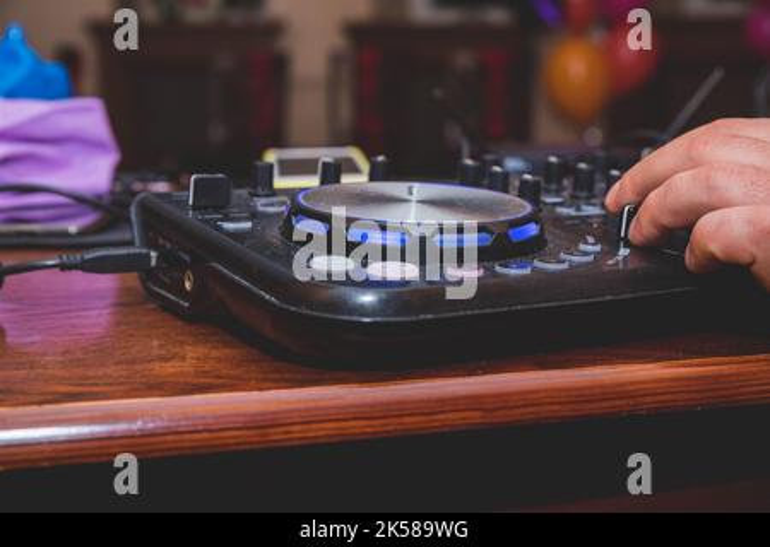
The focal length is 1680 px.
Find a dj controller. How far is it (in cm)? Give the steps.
Pixel: (421, 264)
Edges: (139, 238), (755, 289)
Span in the image = sqrt((755 - 139)^2 + (289 - 238)^2) = 618 px
Actual span ≈ 33.0 cm
Distance from the camera = focal length * actual span / span in the image = 1680 * 33.0 / 618 = 89.7 cm
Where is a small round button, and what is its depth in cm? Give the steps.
Pixel: (392, 270)
Edges: (367, 270), (418, 272)
Span in the image = sqrt((418 - 367)^2 + (272 - 270)^2) = 51 px
Actual span ≈ 2.6 cm
Distance from the camera = focal length * actual span / span in the image = 1680 * 2.6 / 51 = 85.6 cm
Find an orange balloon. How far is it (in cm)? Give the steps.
Pixel: (577, 79)
Edges: (570, 36), (586, 123)
Span in the image = sqrt((586 - 570)^2 + (123 - 36)^2) = 88 px
Actual span ≈ 25.0 cm
Distance from the camera = focal length * actual span / span in the image = 1680 * 25.0 / 88 = 477.3 cm
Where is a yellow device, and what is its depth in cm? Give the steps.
Pixel: (310, 161)
Edges: (264, 159), (368, 164)
Span in the image = sqrt((368 - 264)^2 + (164 - 159)^2) = 104 px
Actual span ≈ 7.9 cm
Distance from the camera = focal length * actual span / span in the image = 1680 * 7.9 / 104 = 127.6 cm
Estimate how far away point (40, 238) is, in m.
1.146
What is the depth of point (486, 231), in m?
0.901
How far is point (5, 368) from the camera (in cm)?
87.0
